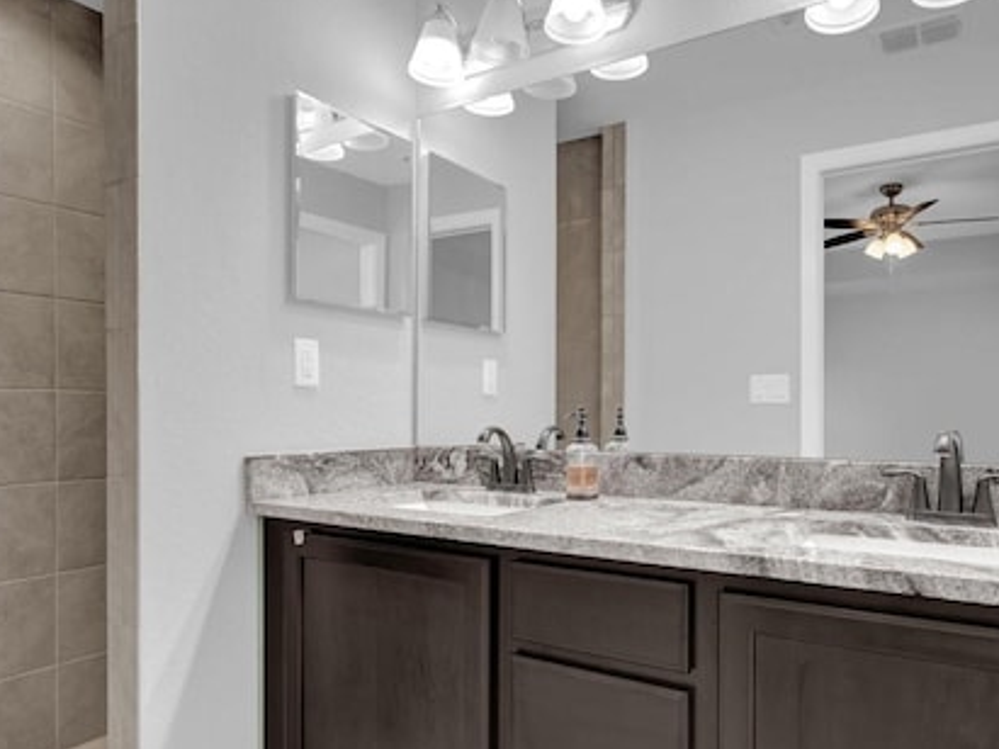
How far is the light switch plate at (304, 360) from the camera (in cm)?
196.6
